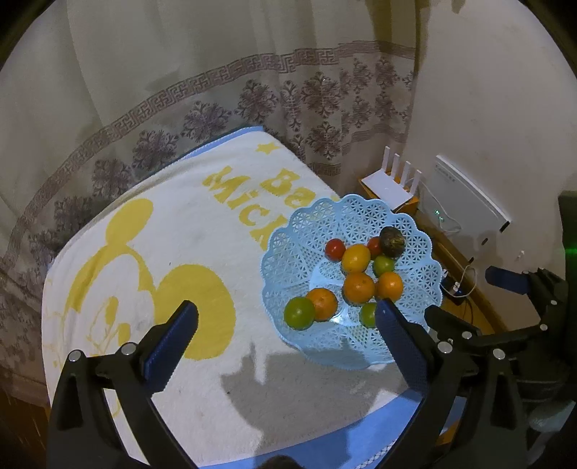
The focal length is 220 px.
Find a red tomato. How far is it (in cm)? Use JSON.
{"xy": [335, 248], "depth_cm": 28.1}
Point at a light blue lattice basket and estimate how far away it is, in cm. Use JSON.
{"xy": [295, 266], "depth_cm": 28.2}
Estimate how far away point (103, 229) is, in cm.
40.8
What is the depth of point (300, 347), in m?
0.197
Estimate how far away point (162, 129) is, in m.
0.454
